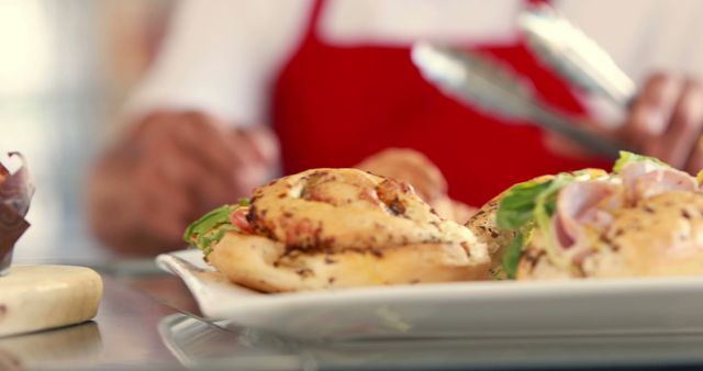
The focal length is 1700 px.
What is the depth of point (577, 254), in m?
0.71
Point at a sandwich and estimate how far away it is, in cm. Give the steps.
Location: (335, 235)
Endpoints: (186, 231), (484, 246)
Size in pixels = sqrt((484 - 186)**2 + (246 - 231)**2) = 298 px
Actual size ~ 13.0 cm
Distance from the camera = focal length * actual size / size in pixels = 1700 * 13.0 / 298 = 74.2 cm
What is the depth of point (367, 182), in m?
0.77
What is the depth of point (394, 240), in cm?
73.1
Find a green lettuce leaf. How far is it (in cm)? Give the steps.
Location: (532, 212)
Endpoints: (503, 268), (562, 172)
Size in pixels = sqrt((562 - 503)**2 + (268 - 172)**2) = 113 px
Actual size ~ 4.9 cm
Distance from the camera = focal length * actual size / size in pixels = 1700 * 4.9 / 113 = 73.7 cm
